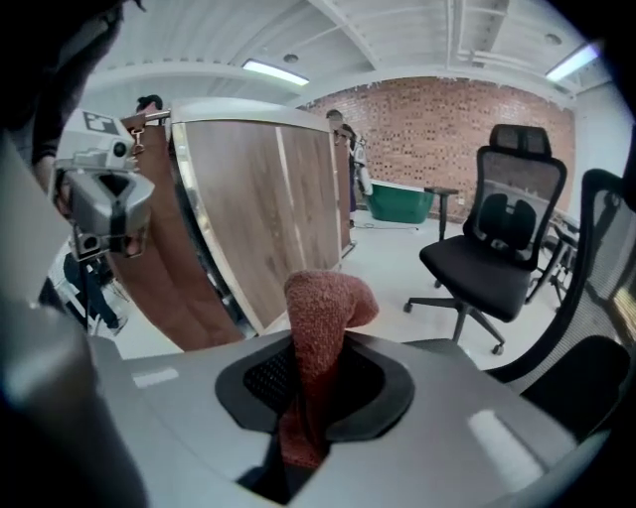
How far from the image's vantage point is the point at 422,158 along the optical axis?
6.242ft

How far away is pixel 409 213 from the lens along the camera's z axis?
2087mm

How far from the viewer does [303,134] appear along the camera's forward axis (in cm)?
56.5

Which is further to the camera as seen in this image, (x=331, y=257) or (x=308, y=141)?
(x=331, y=257)

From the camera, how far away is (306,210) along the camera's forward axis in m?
0.712

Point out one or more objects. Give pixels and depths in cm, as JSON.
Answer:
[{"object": "cloth", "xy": [320, 317], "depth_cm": 7.6}]

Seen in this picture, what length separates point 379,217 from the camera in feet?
7.749

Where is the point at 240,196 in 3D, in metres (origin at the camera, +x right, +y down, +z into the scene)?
(-0.262, -0.194, 0.439)

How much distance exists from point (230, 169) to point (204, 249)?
0.866 feet

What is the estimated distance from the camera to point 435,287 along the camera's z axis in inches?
38.63

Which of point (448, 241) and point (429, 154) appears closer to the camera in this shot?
point (448, 241)

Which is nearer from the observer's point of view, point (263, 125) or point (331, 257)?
point (263, 125)

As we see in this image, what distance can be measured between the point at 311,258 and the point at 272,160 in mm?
524

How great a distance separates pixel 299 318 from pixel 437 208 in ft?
9.889

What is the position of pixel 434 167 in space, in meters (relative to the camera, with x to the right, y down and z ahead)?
(1.834, -1.435, 1.861)

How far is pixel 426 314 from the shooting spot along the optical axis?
0.809 meters

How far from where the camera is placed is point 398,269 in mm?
1241

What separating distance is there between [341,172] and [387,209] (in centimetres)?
160.4
